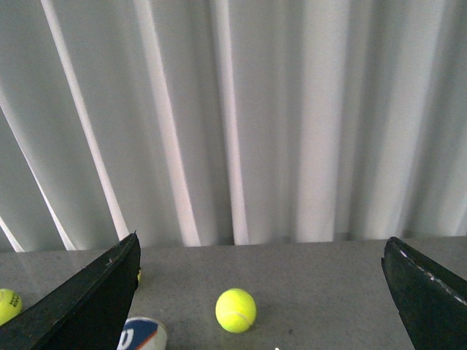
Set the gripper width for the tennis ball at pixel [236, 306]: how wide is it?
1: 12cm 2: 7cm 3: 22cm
2
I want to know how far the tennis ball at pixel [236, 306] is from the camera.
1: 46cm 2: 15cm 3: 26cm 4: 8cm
1
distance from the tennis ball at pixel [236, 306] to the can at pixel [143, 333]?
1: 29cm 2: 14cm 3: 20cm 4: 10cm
2
